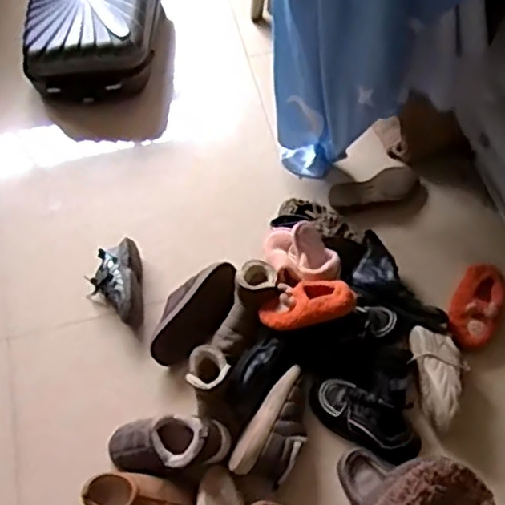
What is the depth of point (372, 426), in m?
1.397
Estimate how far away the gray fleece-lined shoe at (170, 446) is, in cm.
140.3
